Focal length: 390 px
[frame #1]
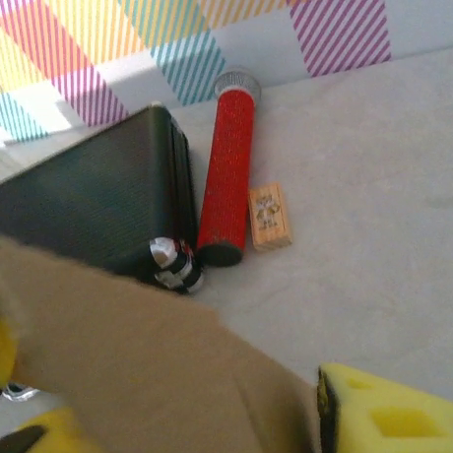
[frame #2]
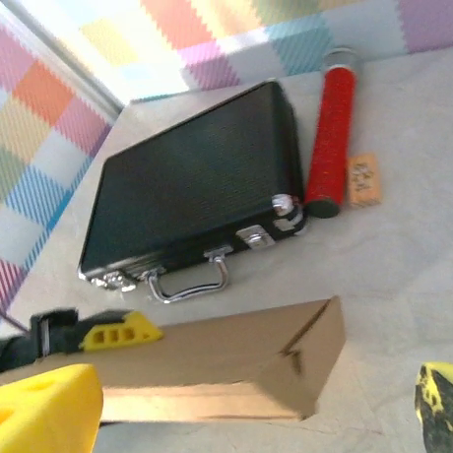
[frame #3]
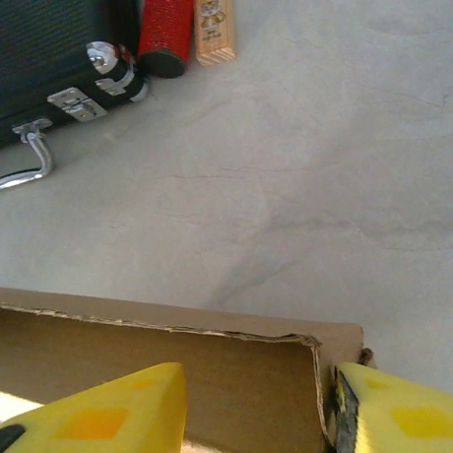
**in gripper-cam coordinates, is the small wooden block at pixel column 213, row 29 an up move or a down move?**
Up.

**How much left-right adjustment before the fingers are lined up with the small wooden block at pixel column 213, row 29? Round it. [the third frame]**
3 cm left.

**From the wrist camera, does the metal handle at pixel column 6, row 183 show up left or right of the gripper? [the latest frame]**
Left.

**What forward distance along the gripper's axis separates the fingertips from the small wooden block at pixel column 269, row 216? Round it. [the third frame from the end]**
23 cm.

